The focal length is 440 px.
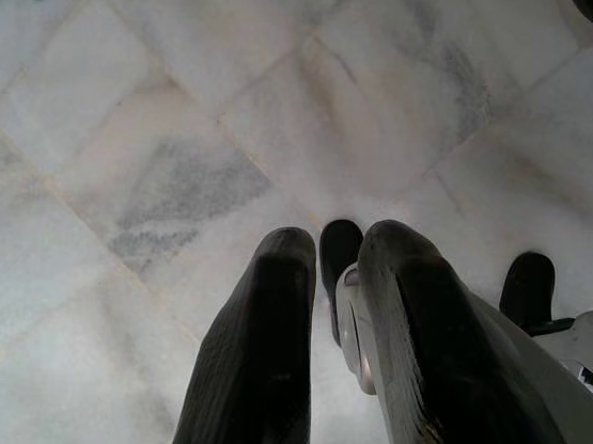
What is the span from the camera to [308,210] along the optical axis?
671mm

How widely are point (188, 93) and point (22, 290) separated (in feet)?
1.32

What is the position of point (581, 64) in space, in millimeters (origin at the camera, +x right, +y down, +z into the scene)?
(449, -248, 665)

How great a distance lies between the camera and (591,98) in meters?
0.67

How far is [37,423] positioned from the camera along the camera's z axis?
686 mm

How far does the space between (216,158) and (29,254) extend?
32.8 cm

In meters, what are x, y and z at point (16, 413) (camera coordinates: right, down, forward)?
(-0.434, 0.298, 0.687)

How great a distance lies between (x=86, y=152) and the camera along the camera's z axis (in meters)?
0.68

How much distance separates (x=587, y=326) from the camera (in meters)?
0.45

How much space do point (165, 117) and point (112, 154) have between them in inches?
3.90

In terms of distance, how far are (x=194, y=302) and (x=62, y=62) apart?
0.43m

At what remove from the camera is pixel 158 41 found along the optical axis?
0.68m

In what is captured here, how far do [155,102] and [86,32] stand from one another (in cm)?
15.8

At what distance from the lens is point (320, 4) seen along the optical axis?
0.67m

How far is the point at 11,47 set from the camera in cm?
68.2

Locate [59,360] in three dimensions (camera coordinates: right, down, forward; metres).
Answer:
(-0.368, 0.215, 0.684)

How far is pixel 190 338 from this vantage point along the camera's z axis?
67.7 centimetres

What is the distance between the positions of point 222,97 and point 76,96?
0.755 ft
